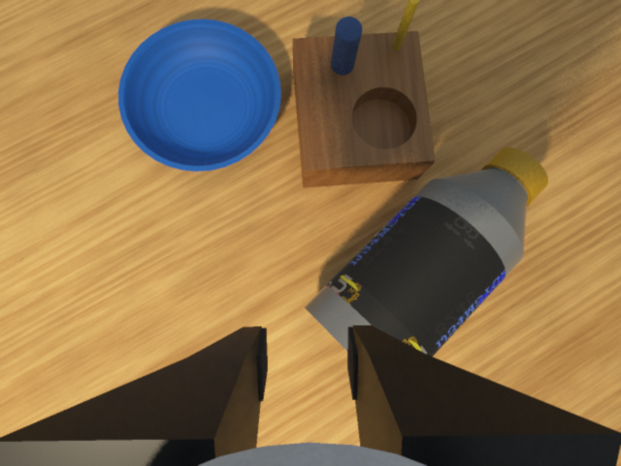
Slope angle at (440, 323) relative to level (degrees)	35
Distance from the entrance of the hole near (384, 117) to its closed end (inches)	0.6
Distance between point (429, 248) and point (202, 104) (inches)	6.2
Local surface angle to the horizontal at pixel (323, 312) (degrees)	50
